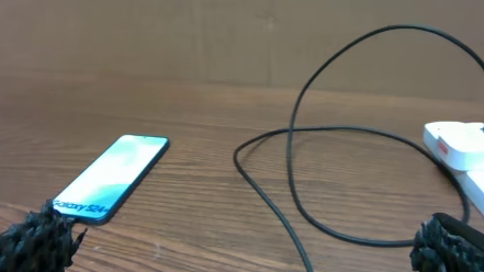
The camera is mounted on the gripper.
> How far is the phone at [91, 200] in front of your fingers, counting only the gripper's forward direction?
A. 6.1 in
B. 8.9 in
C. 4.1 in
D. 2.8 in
B
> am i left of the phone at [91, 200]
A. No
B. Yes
A
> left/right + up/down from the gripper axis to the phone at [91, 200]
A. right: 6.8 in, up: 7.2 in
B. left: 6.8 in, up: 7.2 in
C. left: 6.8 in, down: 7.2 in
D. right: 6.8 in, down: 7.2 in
C
